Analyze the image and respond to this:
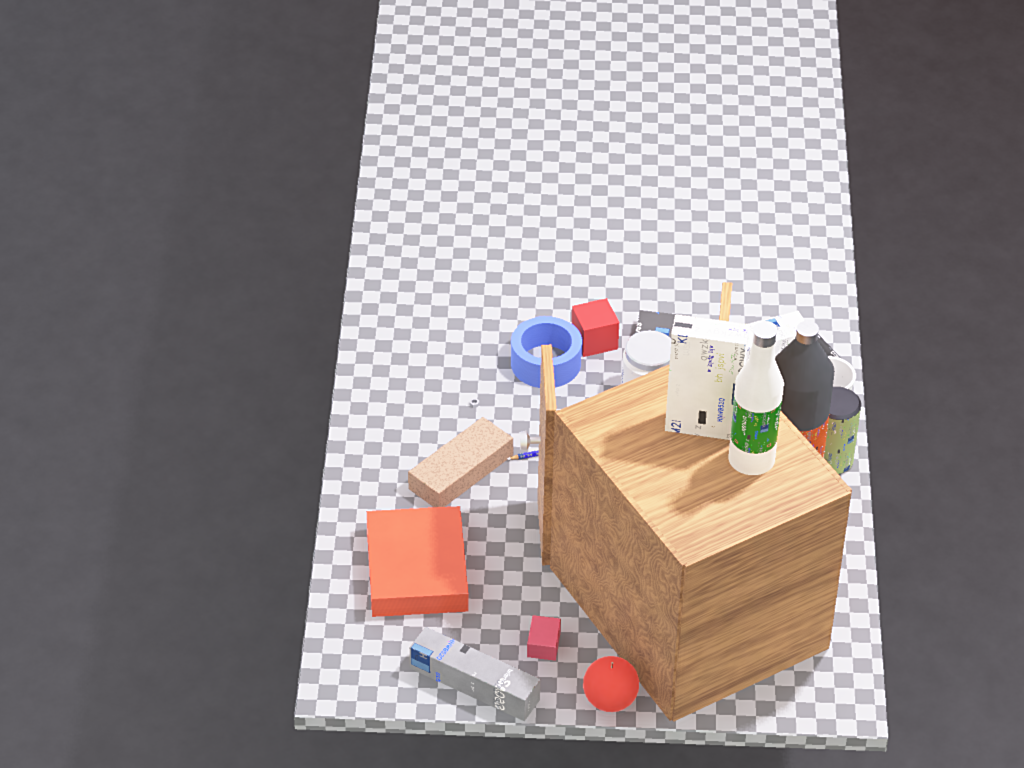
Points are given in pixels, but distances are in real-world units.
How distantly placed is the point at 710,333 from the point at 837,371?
24.04 inches

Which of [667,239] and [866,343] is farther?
[866,343]

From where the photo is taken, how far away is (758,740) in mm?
3667

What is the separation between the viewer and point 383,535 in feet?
12.615

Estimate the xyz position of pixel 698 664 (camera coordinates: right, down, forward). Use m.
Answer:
(0.243, 0.365, 3.610)

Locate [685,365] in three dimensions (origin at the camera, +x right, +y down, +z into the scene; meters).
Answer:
(0.221, -0.024, 3.522)

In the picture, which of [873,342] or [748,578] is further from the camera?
[873,342]

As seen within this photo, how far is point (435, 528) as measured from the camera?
3855 mm

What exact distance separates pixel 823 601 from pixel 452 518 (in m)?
0.542

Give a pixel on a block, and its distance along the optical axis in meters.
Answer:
(596, 326), 4.120 meters

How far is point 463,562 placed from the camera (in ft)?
12.504

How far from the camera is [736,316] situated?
4.219 metres

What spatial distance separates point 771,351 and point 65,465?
6.126ft

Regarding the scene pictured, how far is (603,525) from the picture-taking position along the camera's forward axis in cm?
362.9

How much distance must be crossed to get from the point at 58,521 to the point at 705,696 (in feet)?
5.132

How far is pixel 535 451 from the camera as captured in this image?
4003 mm

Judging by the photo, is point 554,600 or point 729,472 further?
point 554,600

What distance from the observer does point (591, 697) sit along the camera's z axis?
3.649 metres
